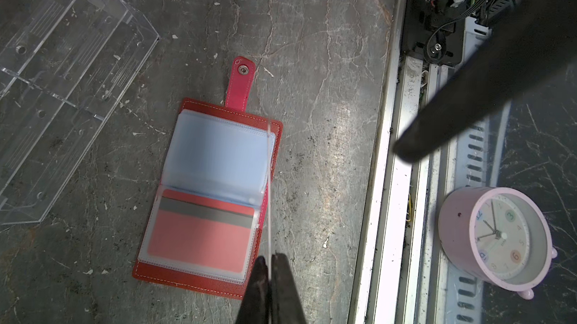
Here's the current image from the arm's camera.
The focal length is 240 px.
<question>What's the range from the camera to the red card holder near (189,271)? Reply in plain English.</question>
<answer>The depth is 210 millimeters.</answer>
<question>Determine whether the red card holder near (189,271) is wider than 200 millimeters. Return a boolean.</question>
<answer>false</answer>
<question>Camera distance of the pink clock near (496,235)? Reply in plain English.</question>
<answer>Approximately 225 millimeters.</answer>
